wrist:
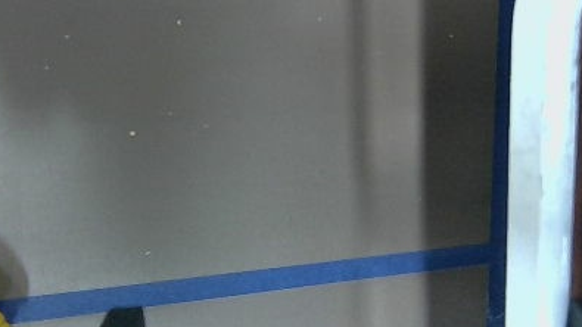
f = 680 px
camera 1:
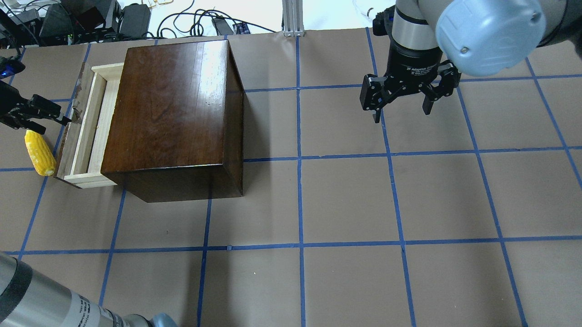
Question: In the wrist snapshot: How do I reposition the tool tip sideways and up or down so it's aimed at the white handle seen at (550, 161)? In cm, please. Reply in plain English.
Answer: It needs 3.7 centimetres right and 4.3 centimetres up.

